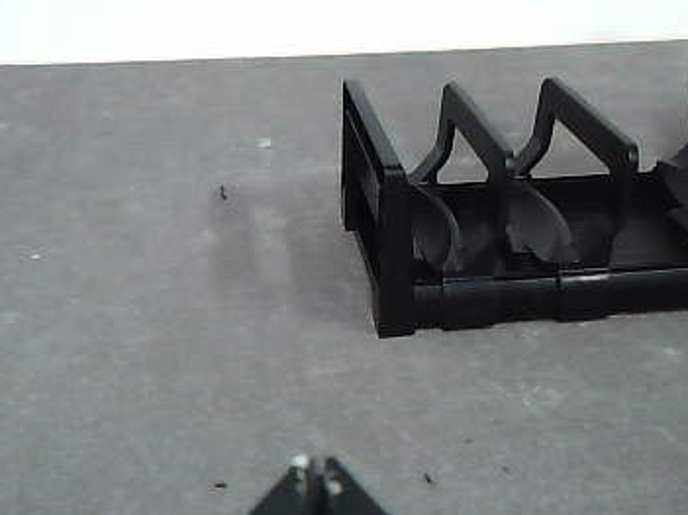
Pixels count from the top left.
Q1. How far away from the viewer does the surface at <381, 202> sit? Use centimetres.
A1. 36.7 cm

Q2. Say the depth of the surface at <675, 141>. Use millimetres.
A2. 603 mm

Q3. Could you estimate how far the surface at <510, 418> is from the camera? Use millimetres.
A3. 340 mm

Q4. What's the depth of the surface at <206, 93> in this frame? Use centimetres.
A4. 68.3 cm

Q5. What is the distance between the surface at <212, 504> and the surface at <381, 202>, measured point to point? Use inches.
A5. 5.5 in

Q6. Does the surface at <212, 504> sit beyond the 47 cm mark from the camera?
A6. no

